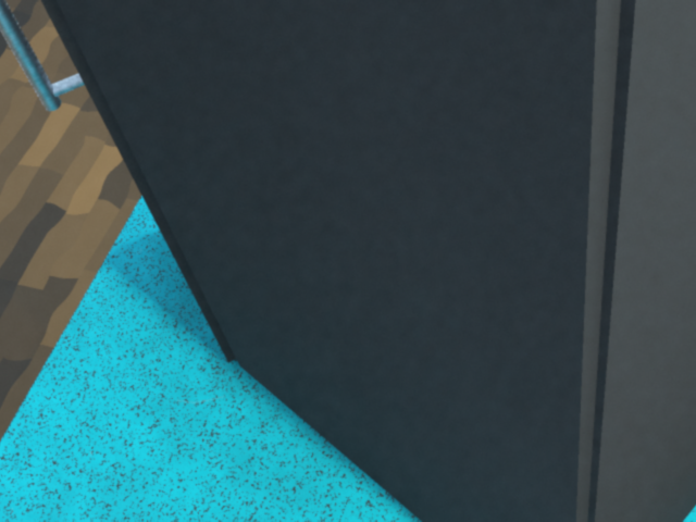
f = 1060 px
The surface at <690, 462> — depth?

Approx. 543 mm.

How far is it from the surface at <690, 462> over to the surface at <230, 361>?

Approx. 329 mm.

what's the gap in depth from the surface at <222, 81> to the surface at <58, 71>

Approx. 1523 mm.

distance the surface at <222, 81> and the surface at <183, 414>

Approx. 385 mm.

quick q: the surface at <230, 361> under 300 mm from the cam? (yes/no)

No.

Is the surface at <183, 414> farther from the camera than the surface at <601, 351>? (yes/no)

Yes.

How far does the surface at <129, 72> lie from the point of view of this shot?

Approx. 466 mm.

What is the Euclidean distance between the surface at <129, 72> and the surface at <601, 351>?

Approx. 246 mm.

